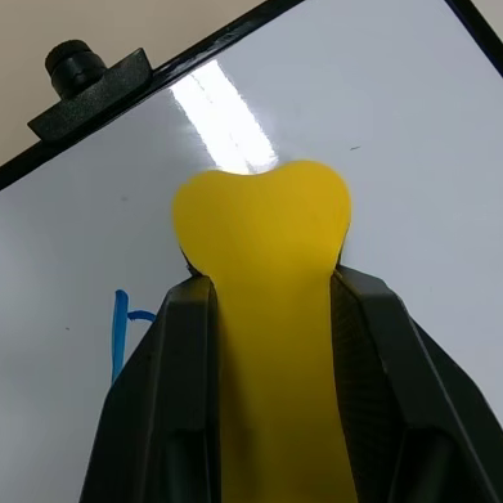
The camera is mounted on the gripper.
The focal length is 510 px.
How far is the side knob at pixel [81, 62] from the yellow eraser at pixel [265, 320]? Use metres. Answer in JSON. Answer: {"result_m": 0.066}
How wide does the hand have to open to take the side knob at pixel [81, 62]? Use metres. Answer in JSON. Answer: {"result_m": 0.011}
